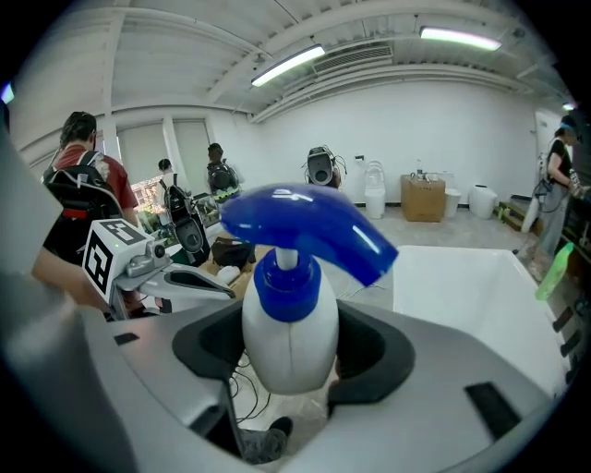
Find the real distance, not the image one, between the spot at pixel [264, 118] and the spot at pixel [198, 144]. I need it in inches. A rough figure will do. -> 68 inches
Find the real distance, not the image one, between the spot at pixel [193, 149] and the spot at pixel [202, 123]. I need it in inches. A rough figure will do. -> 26 inches
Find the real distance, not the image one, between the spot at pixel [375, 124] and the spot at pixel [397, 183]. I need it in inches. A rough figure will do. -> 50 inches
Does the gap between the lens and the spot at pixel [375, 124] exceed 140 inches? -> no
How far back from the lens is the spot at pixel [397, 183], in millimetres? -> 2381 millimetres
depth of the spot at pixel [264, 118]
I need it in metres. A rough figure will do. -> 2.84 metres
